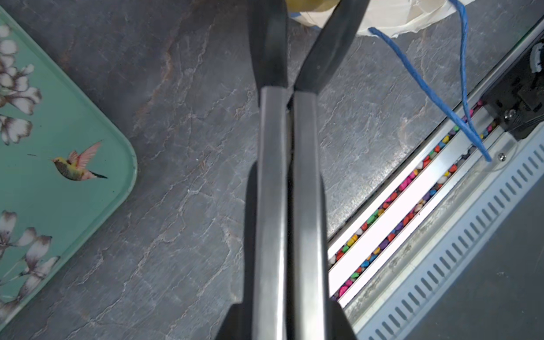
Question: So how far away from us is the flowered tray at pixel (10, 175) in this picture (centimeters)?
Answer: approx. 32.4 centimetres

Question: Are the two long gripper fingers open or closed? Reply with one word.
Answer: Closed

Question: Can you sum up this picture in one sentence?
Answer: A gripper's two long metal fingers reach over a dark, veined stone-look surface, with a green tray decorated with flowers and a bird on the left and a metal frame with colourful beaded strands and a blue cord on the right.

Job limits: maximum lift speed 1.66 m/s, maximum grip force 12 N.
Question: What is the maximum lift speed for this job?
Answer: The maximum lift speed is 1.66 m/s.

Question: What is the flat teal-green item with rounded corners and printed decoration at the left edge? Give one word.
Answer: Tray

